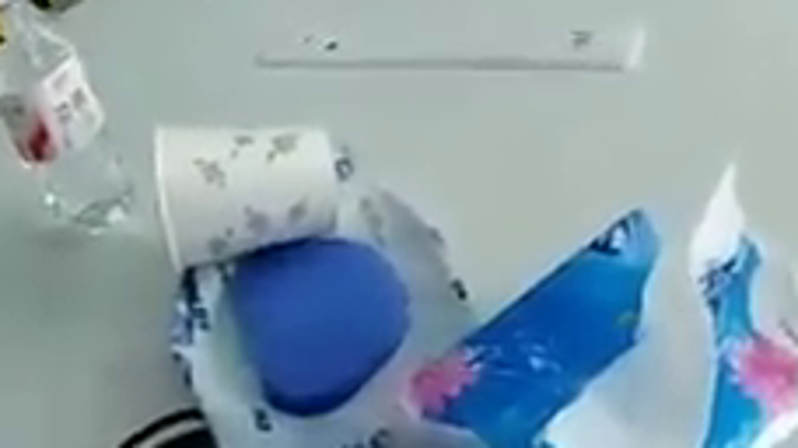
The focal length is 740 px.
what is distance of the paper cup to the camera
Around 0.334 m.
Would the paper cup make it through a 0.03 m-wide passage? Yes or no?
No.
